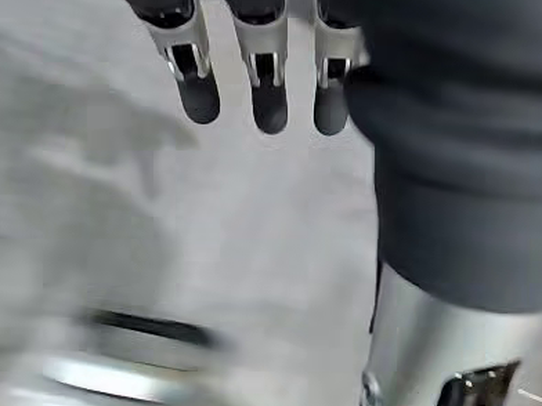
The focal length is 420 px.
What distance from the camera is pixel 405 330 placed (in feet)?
0.28

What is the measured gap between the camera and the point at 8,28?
49.1 cm

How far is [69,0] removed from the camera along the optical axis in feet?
1.66

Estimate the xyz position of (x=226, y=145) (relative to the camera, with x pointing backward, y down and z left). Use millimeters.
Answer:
(-533, -70, 53)

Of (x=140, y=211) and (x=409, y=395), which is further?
(x=140, y=211)

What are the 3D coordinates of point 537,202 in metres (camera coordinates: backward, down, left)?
(-0.056, 0.000, -0.038)

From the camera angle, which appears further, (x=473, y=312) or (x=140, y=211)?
(x=140, y=211)

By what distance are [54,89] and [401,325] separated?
507 mm

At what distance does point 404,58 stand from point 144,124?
49.0 cm

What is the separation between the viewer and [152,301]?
48.8 centimetres

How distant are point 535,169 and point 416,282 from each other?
0.04 meters

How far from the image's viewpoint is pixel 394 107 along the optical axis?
0.06 m

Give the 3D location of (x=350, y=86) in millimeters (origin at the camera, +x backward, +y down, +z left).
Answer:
(-70, -20, -14)

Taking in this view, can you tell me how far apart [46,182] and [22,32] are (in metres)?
0.16

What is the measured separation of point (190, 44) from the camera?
5.80 inches

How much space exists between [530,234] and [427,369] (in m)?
0.04

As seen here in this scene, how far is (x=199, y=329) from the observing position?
0.49 metres

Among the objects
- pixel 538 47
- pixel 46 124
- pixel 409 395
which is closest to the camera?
pixel 538 47

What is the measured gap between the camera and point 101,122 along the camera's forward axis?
19.82 inches

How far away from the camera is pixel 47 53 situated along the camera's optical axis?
1.630 feet

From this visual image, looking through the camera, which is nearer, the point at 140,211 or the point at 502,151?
the point at 502,151

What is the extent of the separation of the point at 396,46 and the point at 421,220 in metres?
0.03

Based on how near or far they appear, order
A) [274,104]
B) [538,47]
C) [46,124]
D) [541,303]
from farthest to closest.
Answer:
[46,124], [274,104], [541,303], [538,47]
